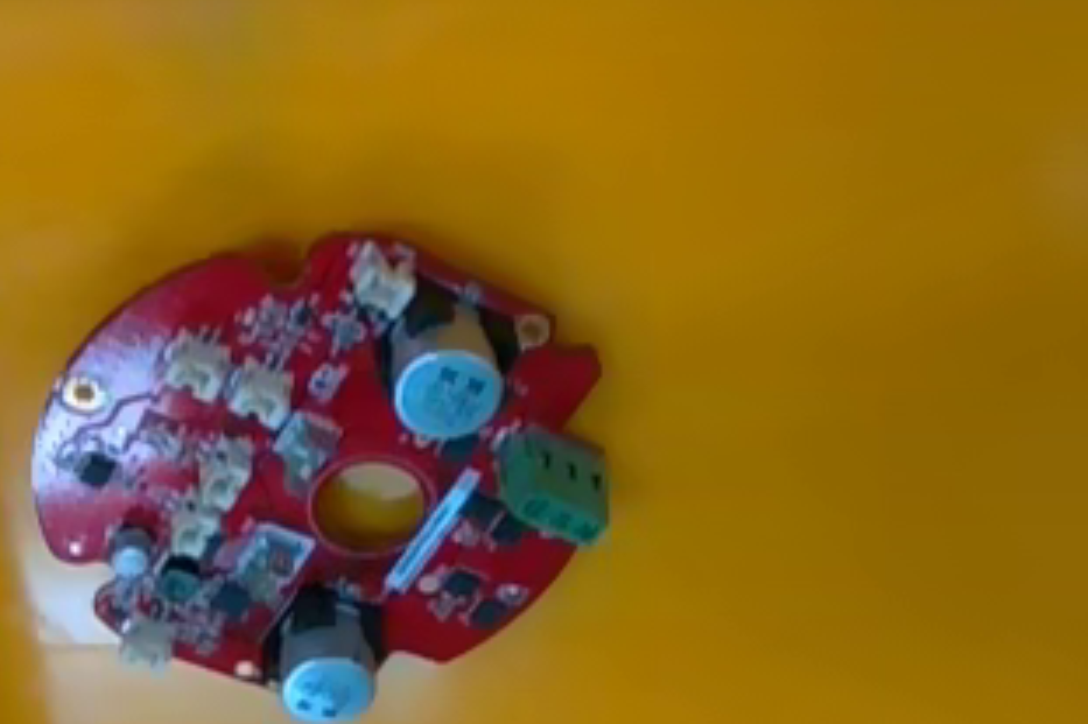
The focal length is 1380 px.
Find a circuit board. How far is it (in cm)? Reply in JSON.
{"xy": [204, 442], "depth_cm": 21.6}
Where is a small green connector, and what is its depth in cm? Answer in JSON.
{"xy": [544, 480], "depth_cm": 22.0}
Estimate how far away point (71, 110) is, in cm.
20.5
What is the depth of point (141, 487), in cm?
22.0
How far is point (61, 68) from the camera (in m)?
0.202
